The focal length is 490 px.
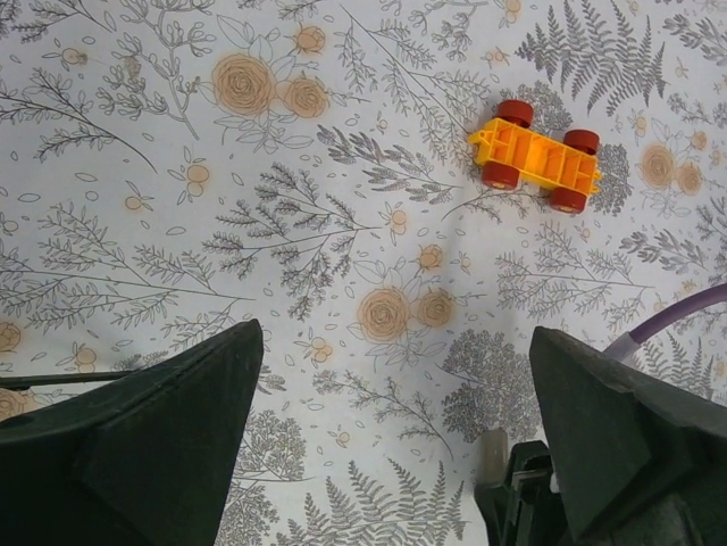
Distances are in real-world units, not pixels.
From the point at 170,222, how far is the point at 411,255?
0.164 m

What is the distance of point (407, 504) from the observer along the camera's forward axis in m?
0.370

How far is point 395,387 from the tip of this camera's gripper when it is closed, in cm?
22.5

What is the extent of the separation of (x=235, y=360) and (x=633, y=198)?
1.329ft

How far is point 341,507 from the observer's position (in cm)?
35.6

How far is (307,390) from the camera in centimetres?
34.6

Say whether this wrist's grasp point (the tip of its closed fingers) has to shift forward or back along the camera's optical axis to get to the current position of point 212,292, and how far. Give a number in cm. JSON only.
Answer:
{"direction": "forward", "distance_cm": 17.8}

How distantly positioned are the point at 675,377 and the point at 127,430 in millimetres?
495

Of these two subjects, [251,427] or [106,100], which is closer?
[106,100]

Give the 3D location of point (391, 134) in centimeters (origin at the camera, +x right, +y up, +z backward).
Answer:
(2.1, 10.0, -35.4)

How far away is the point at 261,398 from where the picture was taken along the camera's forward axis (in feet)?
1.109

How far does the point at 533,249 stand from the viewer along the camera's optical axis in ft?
1.281

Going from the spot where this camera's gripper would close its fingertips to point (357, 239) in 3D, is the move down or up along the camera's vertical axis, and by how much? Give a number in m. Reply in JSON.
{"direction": "up", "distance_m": 0.044}

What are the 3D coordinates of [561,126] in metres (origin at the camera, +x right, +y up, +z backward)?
(0.164, 0.121, -0.393)

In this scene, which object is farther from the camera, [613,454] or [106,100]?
[106,100]

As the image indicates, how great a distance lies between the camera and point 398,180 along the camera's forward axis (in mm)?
357

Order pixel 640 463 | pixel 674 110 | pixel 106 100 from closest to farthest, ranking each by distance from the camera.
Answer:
1. pixel 640 463
2. pixel 106 100
3. pixel 674 110

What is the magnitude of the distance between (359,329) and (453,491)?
0.508 feet

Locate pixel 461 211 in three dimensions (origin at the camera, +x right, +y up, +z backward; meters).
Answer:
(0.076, 0.048, -0.372)

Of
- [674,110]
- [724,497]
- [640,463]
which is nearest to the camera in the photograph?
[724,497]

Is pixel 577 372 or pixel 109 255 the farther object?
pixel 109 255

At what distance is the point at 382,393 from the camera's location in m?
0.361

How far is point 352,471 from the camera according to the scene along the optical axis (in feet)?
1.173

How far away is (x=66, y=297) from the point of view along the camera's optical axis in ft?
1.001

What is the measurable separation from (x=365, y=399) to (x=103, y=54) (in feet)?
0.913

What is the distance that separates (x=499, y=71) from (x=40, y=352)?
1.208 ft

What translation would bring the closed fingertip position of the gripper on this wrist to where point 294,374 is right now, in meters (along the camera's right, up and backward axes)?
(-0.057, -0.050, -0.195)
